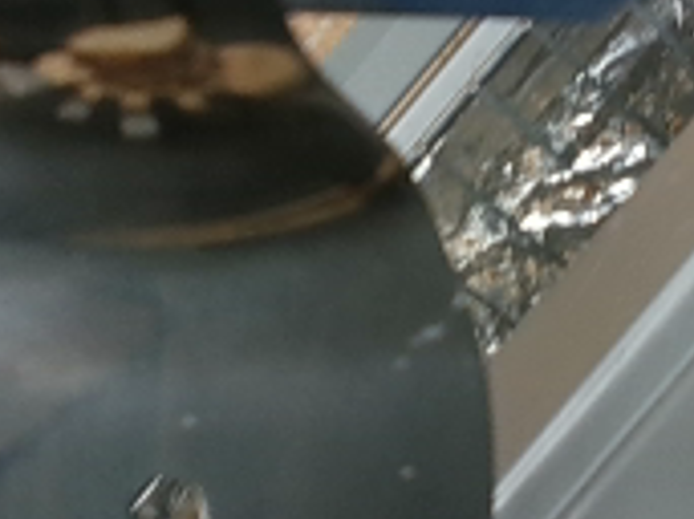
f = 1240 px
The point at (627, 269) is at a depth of 171 mm.
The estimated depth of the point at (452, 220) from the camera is 336 mm.
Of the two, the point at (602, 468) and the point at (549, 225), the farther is the point at (549, 225).
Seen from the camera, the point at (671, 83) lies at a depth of 331 mm.
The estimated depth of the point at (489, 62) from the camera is 316 mm.
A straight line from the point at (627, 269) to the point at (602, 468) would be 28 mm long.
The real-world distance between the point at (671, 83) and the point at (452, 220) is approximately 71 mm.
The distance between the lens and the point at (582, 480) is 166 mm.
